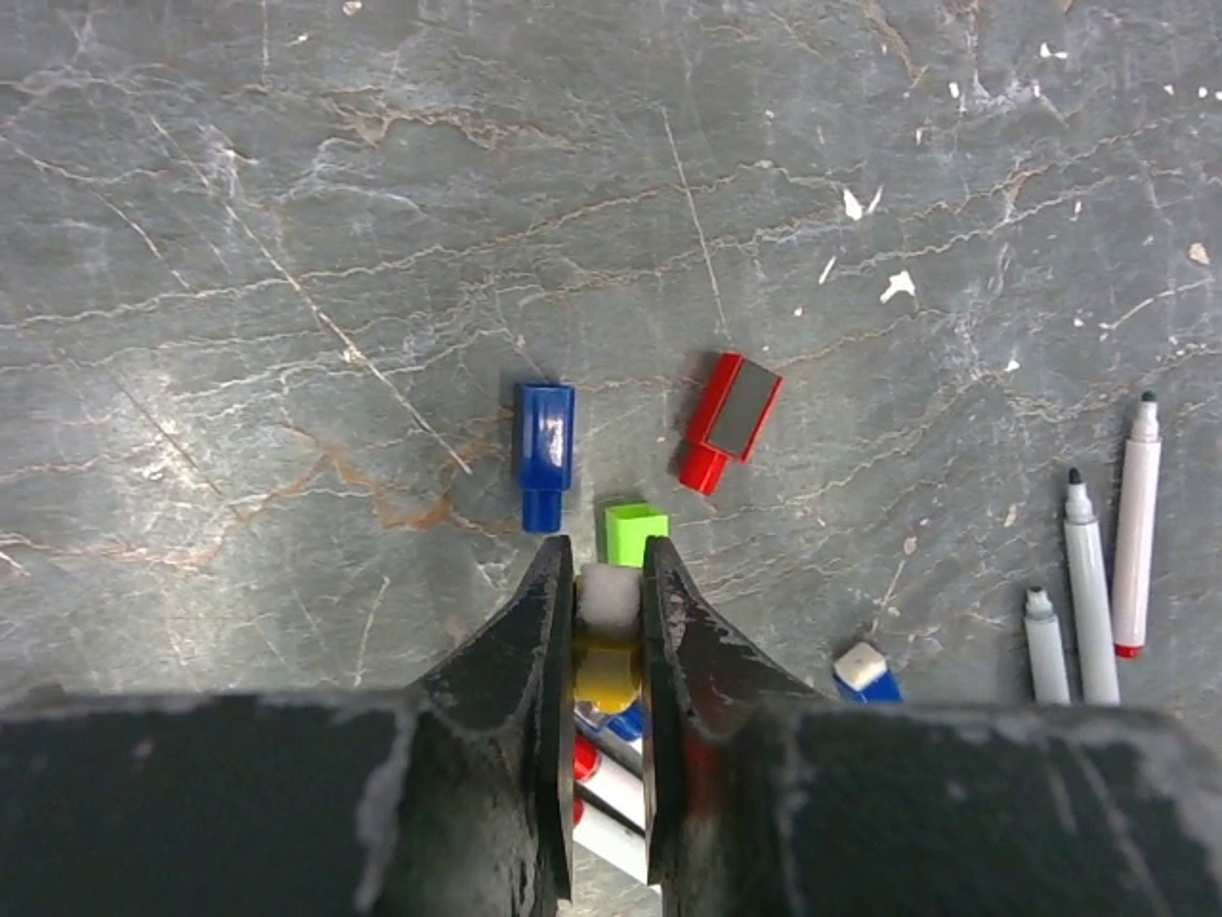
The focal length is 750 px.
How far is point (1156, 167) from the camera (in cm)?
21.7
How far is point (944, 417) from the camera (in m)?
0.209
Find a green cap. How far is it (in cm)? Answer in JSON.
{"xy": [634, 520], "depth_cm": 17.2}
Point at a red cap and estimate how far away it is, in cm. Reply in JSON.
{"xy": [707, 463], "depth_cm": 17.9}
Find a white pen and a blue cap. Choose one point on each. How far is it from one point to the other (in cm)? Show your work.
White pen: pixel (1138, 486), depth ≈ 22.8 cm
Blue cap: pixel (545, 405), depth ≈ 16.0 cm
Difference in the image plane ≈ 17.7 cm
Depth difference = 22.8 - 16.0 = 6.8 cm
Straight-line distance = √(difference in the image plane² + depth difference²) = √(17.7² + 6.8²) = 19.0 cm
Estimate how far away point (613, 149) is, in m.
0.168
